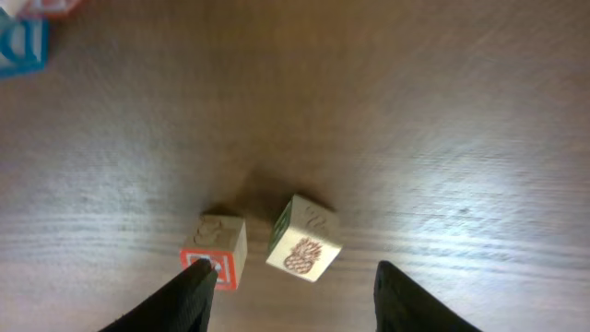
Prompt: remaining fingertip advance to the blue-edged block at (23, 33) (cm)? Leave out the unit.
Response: 6.7

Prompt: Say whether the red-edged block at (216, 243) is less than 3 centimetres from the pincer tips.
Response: no

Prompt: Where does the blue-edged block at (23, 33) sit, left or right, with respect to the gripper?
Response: left

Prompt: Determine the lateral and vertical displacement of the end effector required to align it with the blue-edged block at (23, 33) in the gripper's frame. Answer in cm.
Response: left by 11.6, then up by 6.9

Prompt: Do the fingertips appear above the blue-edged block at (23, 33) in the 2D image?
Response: no

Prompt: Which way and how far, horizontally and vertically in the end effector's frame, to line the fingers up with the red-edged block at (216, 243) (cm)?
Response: left by 4.2, then down by 3.7

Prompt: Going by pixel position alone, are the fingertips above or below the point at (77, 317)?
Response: above

